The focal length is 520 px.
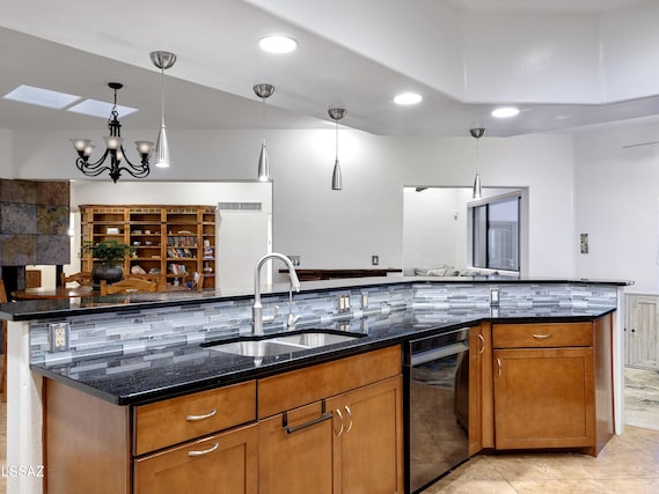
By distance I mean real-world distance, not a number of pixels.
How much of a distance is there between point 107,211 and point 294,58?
25.0 feet

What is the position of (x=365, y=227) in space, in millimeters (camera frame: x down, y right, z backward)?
(-224, 407, -5918)

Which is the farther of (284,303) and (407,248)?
(407,248)

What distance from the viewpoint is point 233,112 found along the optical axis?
5.14m

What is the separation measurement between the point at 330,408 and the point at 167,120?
14.1ft

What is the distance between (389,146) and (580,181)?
2.26m

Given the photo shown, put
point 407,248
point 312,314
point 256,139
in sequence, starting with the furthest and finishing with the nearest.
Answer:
point 407,248
point 256,139
point 312,314

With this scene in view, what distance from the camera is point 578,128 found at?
232 inches

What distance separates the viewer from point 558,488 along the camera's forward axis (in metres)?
2.78

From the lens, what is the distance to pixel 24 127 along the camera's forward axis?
5.77 m

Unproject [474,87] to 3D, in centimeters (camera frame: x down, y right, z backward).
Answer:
(-95, 86, -310)

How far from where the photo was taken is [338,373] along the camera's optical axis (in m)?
2.13

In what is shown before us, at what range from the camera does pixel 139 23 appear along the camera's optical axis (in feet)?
6.69

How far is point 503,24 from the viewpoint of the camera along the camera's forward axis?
3.09m

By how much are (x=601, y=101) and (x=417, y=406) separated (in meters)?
2.13

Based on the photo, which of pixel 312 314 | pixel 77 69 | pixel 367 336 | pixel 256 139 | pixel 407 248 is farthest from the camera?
pixel 407 248

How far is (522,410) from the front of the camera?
308 cm

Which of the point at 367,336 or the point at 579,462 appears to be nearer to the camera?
the point at 367,336

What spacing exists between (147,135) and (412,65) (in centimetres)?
400

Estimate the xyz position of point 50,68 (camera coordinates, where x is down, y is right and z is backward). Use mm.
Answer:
(-1369, -2143, -3905)

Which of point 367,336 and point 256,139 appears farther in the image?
point 256,139

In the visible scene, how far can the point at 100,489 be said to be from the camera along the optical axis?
1549 millimetres

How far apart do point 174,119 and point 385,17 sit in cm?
353
